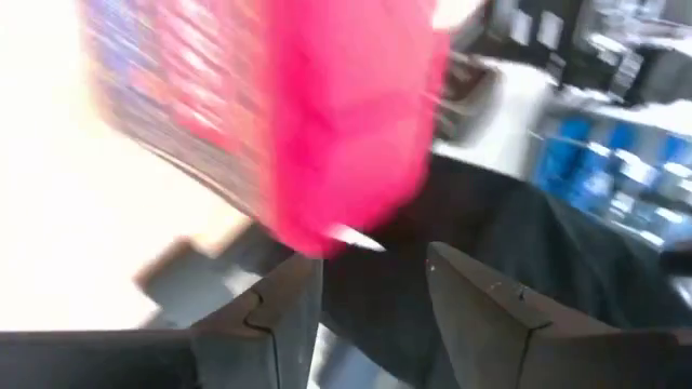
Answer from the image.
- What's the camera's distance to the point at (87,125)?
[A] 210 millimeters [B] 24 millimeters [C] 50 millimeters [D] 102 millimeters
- D
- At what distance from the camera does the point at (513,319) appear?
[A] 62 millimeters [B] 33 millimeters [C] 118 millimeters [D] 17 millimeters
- A
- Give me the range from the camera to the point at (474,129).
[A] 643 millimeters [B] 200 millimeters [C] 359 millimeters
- B
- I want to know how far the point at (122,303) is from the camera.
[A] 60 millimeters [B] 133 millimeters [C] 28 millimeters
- B
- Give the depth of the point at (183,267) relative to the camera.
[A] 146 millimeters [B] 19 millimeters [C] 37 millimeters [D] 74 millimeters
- A
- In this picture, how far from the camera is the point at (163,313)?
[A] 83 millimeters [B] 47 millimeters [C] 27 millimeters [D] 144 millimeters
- D
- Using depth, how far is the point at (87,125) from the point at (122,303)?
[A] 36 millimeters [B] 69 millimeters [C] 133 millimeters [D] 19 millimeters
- B
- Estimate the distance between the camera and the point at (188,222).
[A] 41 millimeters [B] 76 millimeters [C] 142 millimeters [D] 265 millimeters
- C
